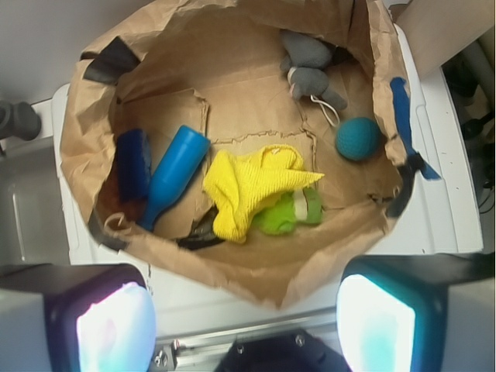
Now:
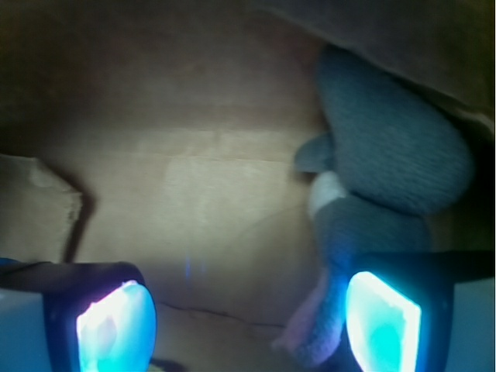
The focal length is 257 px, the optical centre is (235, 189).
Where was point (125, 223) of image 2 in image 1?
[224, 111]
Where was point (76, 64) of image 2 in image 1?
[197, 54]
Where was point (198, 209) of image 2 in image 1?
[249, 99]
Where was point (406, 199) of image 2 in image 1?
[311, 61]
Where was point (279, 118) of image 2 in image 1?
[270, 59]
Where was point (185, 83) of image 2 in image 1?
[235, 53]
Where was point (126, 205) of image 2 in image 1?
[222, 105]
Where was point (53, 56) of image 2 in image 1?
[189, 53]
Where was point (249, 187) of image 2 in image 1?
[266, 86]
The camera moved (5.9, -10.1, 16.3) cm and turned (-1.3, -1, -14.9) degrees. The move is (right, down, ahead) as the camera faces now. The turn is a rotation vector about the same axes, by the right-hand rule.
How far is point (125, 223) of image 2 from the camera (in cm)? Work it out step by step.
In image 1: (224, 111)
Lens distortion: small
With the camera's turn undone = (224, 111) rotated by (1.3, 1, 14.9) degrees = (250, 105)
Disparity in x = 250 - 125 = 125 px
Pixels from centre = 250 - 235 = 15 px
Depth = (focal length * move right - pixels from centre * move ahead) / disparity = (257 * 5.9 - 15 * 16.3) / 125 = (1516.3 - 244.5) / 125 = 1271.8 / 125 = 10.2 cm
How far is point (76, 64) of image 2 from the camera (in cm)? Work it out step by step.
In image 1: (197, 54)
Lens distortion: too large to triangulate
Depth by eye: about 8.6 cm
